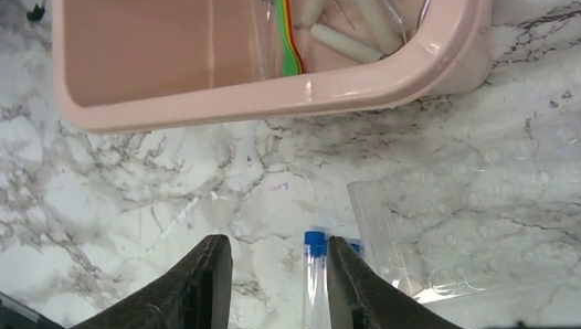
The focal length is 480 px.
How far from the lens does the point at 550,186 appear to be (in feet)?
0.814

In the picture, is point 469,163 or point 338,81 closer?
point 338,81

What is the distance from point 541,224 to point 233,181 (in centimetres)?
21.7

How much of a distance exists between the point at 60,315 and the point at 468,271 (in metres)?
0.441

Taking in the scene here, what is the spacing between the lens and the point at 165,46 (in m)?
0.294

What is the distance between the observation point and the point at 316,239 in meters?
0.323

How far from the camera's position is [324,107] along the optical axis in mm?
165

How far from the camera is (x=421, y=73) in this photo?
14.3 cm

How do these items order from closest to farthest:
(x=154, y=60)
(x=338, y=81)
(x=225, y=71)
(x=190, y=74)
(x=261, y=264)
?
(x=338, y=81) < (x=154, y=60) < (x=190, y=74) < (x=225, y=71) < (x=261, y=264)

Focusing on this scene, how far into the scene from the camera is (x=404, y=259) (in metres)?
0.293

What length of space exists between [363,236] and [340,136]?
0.068 metres

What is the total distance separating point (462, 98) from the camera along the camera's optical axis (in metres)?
0.276

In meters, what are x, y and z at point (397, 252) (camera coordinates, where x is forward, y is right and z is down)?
(0.296, 0.066, 0.055)

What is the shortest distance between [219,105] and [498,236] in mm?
173

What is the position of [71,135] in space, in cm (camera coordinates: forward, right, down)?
(50.2, -22.9, -3.0)

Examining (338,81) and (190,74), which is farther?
(190,74)

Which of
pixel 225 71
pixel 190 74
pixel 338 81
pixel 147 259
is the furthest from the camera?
pixel 147 259

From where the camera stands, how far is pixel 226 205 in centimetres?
37.7

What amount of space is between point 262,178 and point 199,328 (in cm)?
25.9

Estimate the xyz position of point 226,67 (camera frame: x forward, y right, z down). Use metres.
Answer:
(0.334, -0.044, -0.066)

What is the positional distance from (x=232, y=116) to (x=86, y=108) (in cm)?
9.1

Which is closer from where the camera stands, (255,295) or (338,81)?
(338,81)

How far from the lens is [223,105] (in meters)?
0.185
